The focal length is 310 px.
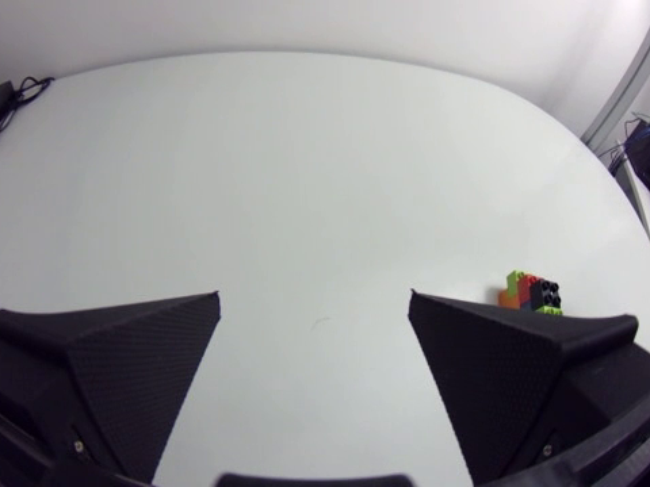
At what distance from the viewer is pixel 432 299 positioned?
0.094 m

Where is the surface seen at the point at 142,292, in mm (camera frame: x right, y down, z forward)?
(-181, 53, 268)

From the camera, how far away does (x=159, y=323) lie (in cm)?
6.9

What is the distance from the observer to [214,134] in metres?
0.396

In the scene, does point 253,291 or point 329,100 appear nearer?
point 253,291

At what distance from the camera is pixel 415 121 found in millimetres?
501

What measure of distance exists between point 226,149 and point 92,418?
391mm

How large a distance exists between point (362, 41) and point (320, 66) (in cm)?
14.5

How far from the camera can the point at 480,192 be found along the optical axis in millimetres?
434

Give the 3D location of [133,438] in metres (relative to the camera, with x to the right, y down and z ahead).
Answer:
(-0.045, 0.048, 0.052)

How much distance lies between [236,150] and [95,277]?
242mm

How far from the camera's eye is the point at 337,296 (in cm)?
30.7

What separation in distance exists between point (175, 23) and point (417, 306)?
66.7 cm

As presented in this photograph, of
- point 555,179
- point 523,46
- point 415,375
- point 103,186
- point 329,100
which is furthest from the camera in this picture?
point 523,46

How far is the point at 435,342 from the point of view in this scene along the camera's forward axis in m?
0.090

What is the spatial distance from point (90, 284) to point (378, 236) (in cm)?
33.1

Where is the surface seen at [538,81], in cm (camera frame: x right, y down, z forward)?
(72.8, -52.1, 74.1)

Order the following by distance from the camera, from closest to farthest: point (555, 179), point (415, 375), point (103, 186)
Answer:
point (415, 375), point (103, 186), point (555, 179)

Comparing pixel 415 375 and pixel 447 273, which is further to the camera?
pixel 447 273

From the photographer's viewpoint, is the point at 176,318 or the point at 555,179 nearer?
the point at 176,318

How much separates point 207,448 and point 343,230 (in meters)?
0.267

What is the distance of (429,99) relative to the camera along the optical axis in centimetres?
56.3

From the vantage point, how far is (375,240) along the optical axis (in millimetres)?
351
